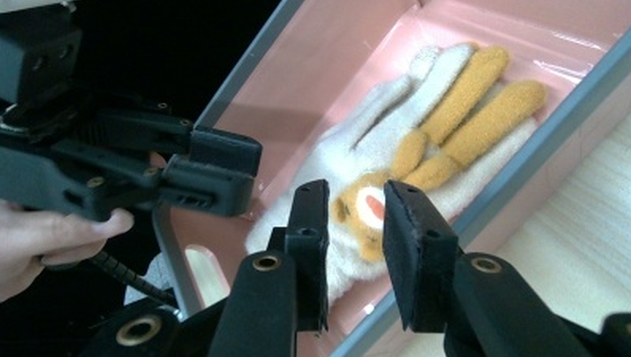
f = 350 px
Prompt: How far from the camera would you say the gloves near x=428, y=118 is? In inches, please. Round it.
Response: 8 inches.

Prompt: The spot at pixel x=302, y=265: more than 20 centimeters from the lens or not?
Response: No.

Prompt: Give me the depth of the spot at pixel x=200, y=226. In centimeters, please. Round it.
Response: 27 centimeters.

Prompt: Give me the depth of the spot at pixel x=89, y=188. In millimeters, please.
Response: 138 millimeters.

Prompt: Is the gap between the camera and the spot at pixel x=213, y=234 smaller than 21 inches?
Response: Yes.

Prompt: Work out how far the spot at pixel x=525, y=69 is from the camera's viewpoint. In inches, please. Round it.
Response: 8 inches.

